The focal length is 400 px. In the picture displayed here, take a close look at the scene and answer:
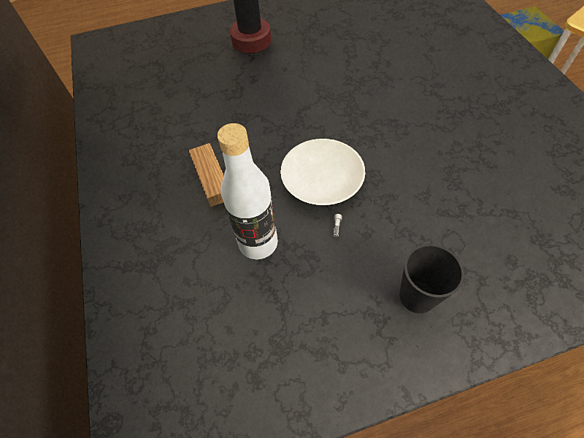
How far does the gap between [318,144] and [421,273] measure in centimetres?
27.4

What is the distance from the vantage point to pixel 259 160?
687mm

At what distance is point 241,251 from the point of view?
0.591 m

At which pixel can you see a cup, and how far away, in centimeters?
(430, 277), 53.7 centimeters

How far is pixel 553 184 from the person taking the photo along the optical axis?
25.00 inches

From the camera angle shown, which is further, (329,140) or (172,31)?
(172,31)

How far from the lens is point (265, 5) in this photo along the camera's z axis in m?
0.936

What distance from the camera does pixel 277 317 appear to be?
54.0 centimetres

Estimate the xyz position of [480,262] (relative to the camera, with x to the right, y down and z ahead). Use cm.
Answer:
(27.0, 6.2, 57.0)

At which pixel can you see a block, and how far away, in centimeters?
(208, 172), 64.5 centimeters

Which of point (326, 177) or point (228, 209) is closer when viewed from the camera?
point (228, 209)

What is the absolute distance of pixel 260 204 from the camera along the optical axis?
475 mm

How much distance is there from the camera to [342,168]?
0.664m

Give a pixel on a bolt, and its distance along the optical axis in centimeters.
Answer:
(336, 224), 60.1 centimeters

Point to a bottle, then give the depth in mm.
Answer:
(247, 195), 459 mm

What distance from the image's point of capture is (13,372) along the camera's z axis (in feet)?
1.622

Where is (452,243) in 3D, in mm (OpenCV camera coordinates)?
(238, 36, 587)

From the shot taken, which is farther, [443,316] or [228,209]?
[443,316]

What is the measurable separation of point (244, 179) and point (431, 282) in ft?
0.959

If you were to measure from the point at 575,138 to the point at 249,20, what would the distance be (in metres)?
0.639

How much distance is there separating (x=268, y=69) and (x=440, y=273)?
21.13 inches
